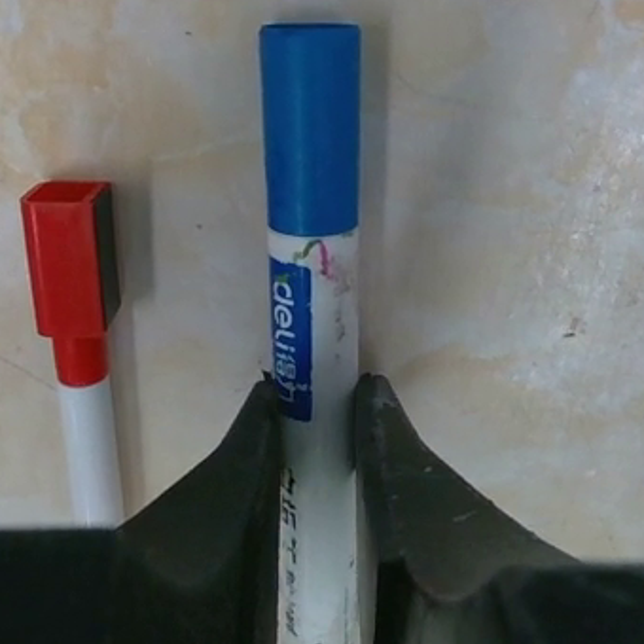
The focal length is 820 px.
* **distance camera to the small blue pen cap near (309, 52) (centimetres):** 11
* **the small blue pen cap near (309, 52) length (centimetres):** 3
